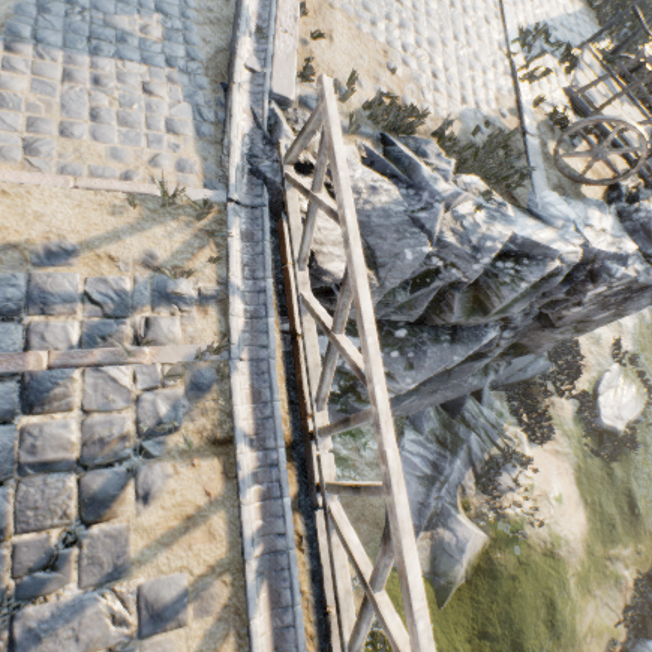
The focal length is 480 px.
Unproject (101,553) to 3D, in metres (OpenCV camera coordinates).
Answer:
(-1.54, 1.53, 3.44)

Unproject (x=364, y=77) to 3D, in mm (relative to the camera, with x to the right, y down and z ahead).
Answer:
(507, -3266, 5966)

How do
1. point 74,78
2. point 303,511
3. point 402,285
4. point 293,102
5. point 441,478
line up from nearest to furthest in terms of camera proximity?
point 303,511 < point 74,78 < point 293,102 < point 402,285 < point 441,478

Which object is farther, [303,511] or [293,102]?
[293,102]

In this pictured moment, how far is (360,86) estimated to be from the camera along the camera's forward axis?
5.43 meters

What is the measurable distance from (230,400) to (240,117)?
293 cm

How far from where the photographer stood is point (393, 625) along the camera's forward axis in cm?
323

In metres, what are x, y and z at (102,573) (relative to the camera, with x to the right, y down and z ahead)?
(-1.51, 1.65, 3.42)

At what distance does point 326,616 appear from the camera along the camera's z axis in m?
3.96

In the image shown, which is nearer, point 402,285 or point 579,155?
point 402,285

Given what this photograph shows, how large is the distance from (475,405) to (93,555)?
485 inches

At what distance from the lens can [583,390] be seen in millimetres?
17406

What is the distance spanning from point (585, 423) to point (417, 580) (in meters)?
16.6

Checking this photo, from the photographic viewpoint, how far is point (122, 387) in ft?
12.3

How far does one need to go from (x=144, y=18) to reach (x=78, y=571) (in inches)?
219

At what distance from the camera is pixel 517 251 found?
249 inches

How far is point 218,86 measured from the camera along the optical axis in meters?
5.25

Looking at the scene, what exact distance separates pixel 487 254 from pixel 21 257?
494 cm

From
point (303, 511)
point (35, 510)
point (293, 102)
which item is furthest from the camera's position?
point (293, 102)

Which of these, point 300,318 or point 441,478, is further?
point 441,478

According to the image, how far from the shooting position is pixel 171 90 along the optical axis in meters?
4.93

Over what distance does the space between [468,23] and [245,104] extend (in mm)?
4709

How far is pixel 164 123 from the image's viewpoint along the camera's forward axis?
4691 mm
